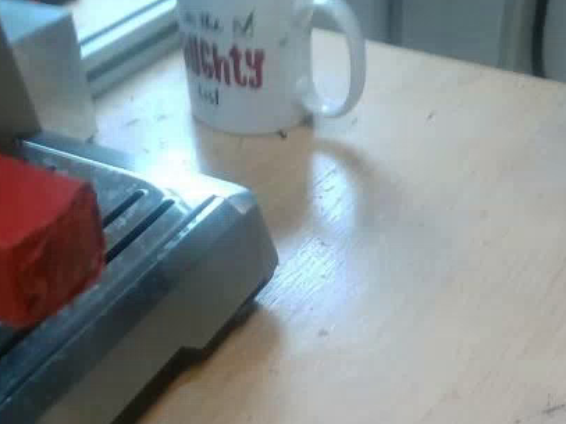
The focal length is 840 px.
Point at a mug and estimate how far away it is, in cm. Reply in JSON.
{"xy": [244, 29], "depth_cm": 49.1}
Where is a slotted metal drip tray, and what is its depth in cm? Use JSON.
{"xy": [17, 399], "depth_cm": 28.2}
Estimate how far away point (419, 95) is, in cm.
58.7
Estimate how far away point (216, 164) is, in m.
0.506
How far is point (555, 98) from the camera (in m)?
0.591
